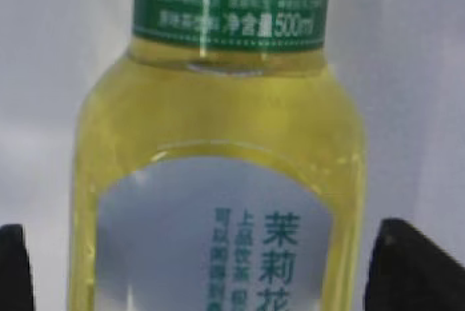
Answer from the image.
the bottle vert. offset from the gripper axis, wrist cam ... up 0.5 inches
